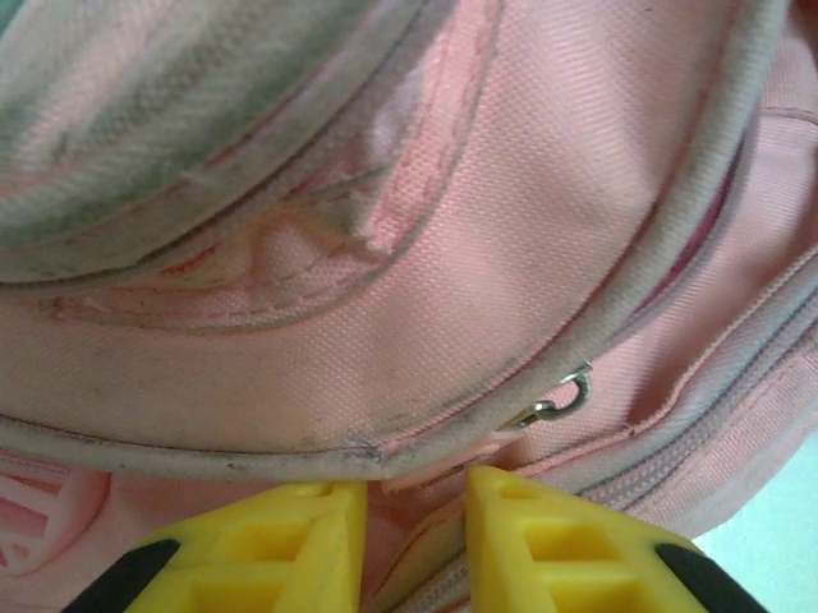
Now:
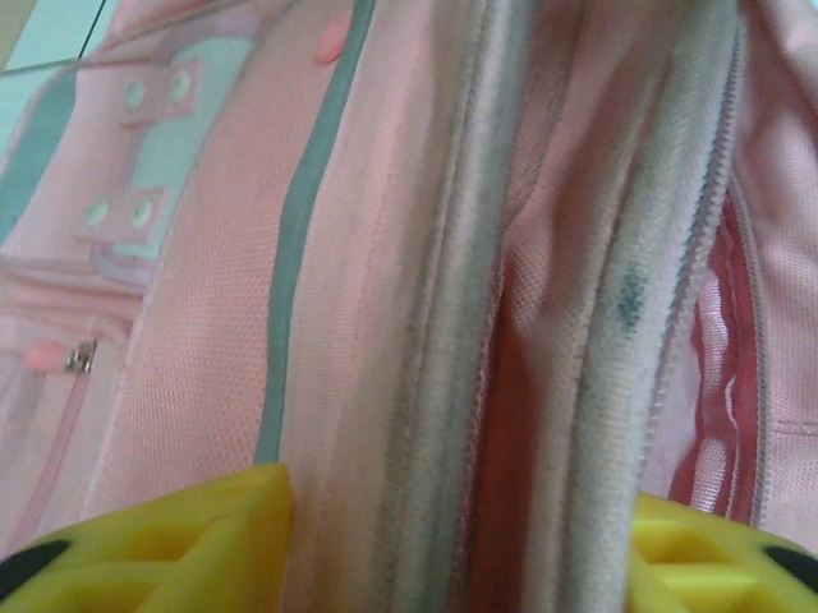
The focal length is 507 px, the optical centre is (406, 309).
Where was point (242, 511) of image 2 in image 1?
on the gripper
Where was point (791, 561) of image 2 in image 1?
on the gripper
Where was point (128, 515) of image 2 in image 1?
on the gripper
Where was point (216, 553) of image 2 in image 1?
on the gripper
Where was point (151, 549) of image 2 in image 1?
on the gripper
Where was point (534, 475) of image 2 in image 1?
on the gripper
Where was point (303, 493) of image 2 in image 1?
moved
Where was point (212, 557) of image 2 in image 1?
on the gripper
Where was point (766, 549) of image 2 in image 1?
on the gripper
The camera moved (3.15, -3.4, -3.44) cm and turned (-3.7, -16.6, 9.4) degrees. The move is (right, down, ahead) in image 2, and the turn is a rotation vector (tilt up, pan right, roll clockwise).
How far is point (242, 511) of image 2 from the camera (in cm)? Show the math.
Same point in image 1: it moves with the camera, so can't triangulate
Estimated depth ≈ 7.3 cm
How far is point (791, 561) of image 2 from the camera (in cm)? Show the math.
Same point in image 1: it moves with the camera, so can't triangulate
Estimated depth ≈ 6.2 cm
